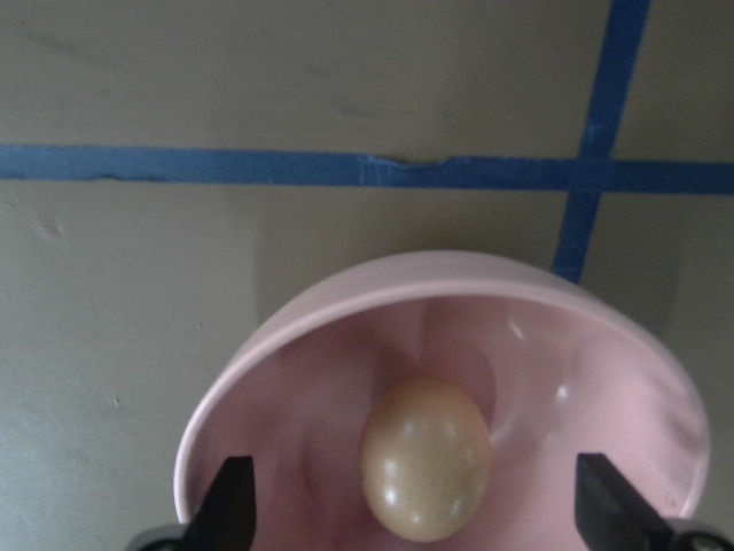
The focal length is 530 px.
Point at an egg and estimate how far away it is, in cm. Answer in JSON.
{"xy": [424, 444], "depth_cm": 16.0}
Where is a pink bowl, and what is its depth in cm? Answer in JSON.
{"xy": [567, 379], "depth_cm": 16.4}
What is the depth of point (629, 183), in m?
0.154
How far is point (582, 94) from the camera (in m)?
0.141
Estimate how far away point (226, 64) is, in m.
0.136
